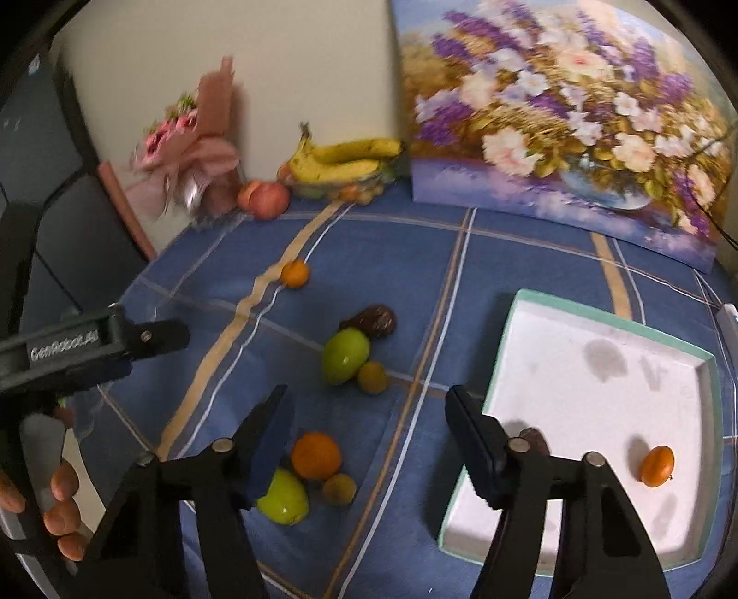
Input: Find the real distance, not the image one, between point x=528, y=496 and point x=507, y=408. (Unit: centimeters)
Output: Around 16.6 centimeters.
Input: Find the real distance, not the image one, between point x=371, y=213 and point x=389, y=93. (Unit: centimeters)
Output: Around 22.6 centimeters.
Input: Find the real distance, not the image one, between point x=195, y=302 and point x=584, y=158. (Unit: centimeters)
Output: Around 59.2 centimeters.
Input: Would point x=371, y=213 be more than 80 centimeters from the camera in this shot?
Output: No.
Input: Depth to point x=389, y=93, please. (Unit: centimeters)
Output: Around 36.8 centimeters.
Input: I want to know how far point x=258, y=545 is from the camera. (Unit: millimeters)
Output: Around 157 millimeters.
